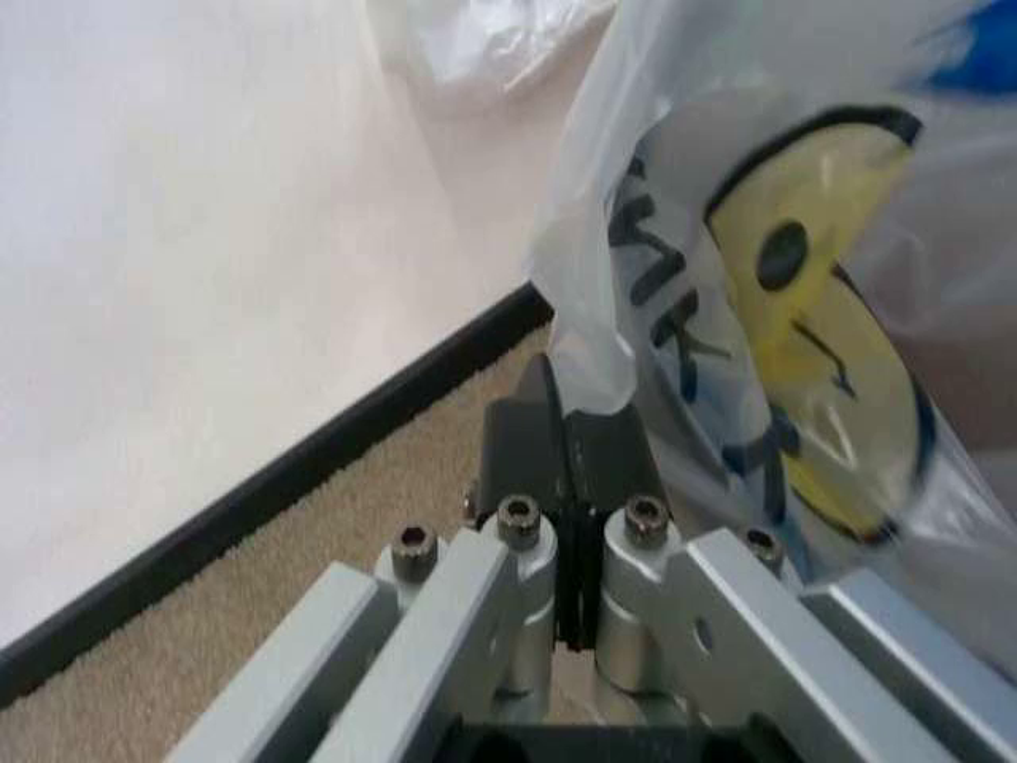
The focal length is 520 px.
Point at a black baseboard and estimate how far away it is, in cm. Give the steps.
Location: (318, 461)
Endpoints: (252, 475), (278, 512)
Apparent span = sqrt((278 - 252)^2 + (512 - 475)^2) = 45 px
Actual span: about 4.0 cm
Depth = focal length * actual span / apparent span = 520 * 4.0 / 45 = 46.2 cm
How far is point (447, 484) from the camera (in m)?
0.488
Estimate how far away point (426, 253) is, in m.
0.433
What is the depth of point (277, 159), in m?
0.337
